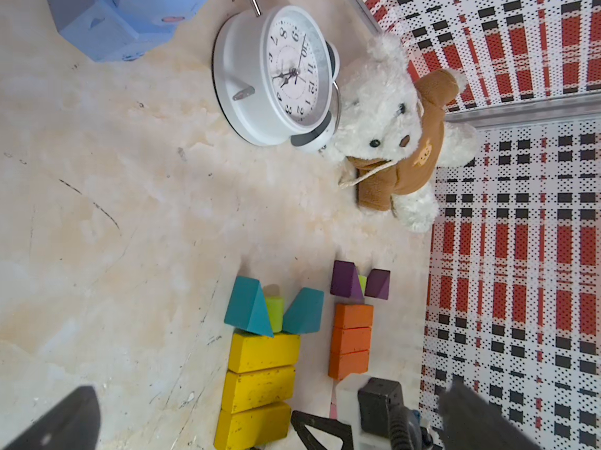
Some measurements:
Horizontally speaking, would a leftward step take the gripper away from the short yellow block @ <255, 352>?
A) No
B) Yes
-> A)
If the robot picked up the small yellow block @ <251, 428> and carried it over to the short yellow block @ <255, 352>, would it move up or down in the image?
A) up
B) down
-> A)
Moving the gripper 0.1 meters ahead, are its fingertips left short of the short yellow block @ <255, 352>?
A) No
B) Yes
-> B)
to avoid bumping into the small yellow block @ <251, 428>, should the gripper go left or right?
A) right
B) left
-> A)
